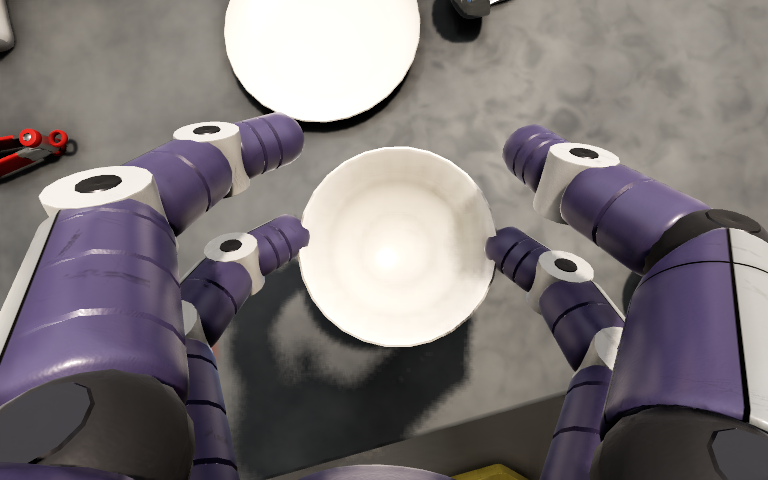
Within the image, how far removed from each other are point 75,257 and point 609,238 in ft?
0.488

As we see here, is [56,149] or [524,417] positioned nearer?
[56,149]

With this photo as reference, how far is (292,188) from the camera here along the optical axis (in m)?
0.329

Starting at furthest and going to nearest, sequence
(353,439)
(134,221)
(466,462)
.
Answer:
(466,462) > (353,439) > (134,221)

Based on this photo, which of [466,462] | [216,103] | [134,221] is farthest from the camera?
[466,462]

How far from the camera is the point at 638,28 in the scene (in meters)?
0.330

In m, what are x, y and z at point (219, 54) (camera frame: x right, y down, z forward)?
(-0.155, -0.174, 0.341)

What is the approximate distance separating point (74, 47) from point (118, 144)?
0.107 metres

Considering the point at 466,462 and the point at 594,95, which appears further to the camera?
the point at 466,462

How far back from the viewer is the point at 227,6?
344mm

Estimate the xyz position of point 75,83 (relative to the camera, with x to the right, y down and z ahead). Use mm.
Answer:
(-292, -148, 343)

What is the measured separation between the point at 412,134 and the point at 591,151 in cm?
20.4

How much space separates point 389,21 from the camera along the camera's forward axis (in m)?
0.333

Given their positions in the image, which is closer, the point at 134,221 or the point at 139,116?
the point at 134,221

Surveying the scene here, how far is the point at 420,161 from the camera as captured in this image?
21.9 cm

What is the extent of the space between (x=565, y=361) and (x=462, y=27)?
0.313m

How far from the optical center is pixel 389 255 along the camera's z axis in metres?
0.261

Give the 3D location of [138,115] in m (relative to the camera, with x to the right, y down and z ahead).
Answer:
(-0.230, -0.116, 0.339)

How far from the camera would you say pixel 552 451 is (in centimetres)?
11.5

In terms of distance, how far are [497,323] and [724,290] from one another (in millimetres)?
250

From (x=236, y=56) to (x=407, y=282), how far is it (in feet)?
0.836

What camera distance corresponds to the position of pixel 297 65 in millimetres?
335

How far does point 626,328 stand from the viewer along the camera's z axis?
0.273ft
